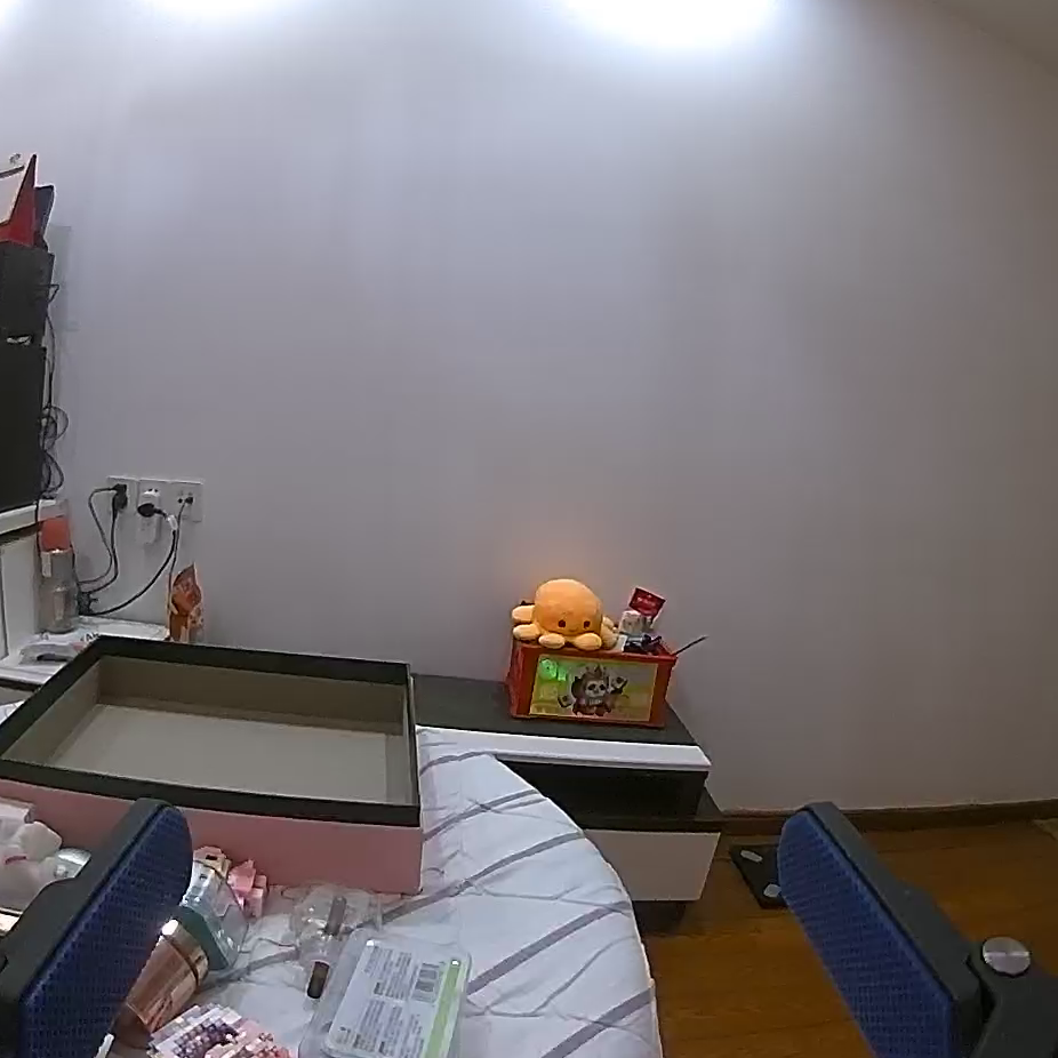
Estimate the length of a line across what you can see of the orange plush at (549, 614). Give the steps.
Actual span ≈ 18.4 cm
Edge pixels: (512, 614), (602, 614)
Apparent span = 602 - 512 = 90 px
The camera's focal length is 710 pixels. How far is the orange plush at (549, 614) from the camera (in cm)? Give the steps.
Distance = focal length * actual span / apparent span = 710 * 18.4 / 90 = 145.2 cm
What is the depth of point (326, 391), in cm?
143.0
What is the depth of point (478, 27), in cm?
121.7
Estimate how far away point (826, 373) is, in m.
1.462
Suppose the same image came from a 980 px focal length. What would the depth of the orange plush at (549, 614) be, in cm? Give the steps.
Distance = focal length * actual span / apparent span = 980 * 18.4 / 90 = 200.4 cm
